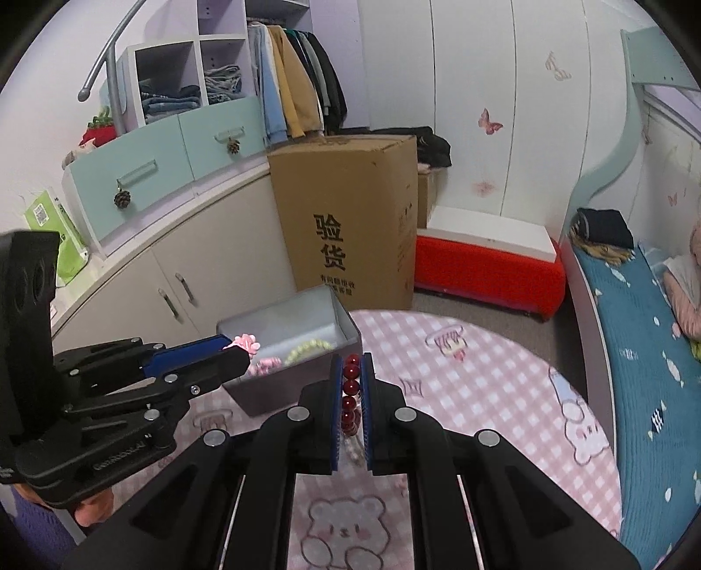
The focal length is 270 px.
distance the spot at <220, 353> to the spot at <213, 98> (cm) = 98.4
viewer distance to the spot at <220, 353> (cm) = 13.2
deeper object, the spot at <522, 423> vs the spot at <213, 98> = spot at <213, 98>
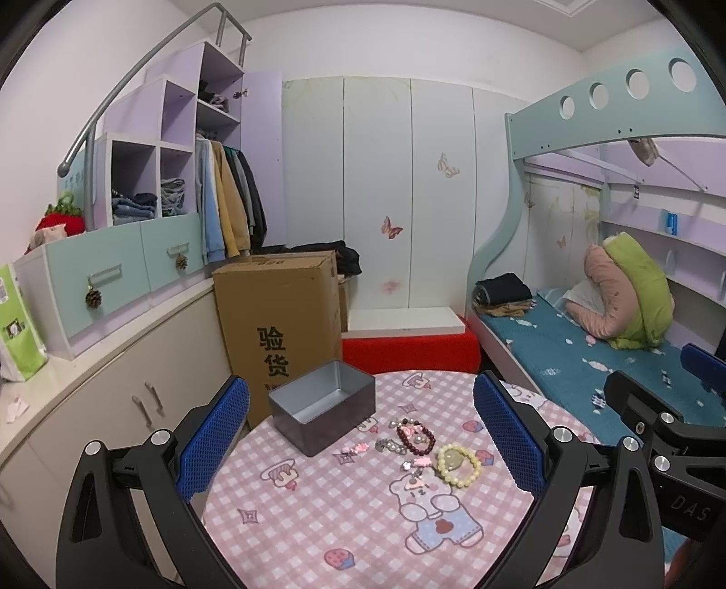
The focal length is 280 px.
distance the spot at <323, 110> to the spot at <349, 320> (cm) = 126.3
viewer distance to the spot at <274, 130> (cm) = 134.3
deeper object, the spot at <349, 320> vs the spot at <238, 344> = spot at <349, 320>
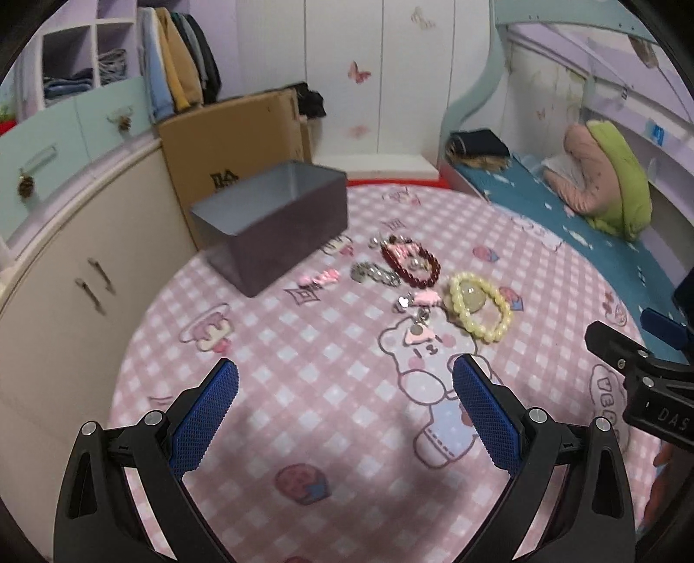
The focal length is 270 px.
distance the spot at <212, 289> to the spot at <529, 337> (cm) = 29.8
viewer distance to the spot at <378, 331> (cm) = 20.5
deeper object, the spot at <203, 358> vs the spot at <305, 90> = spot at <305, 90>
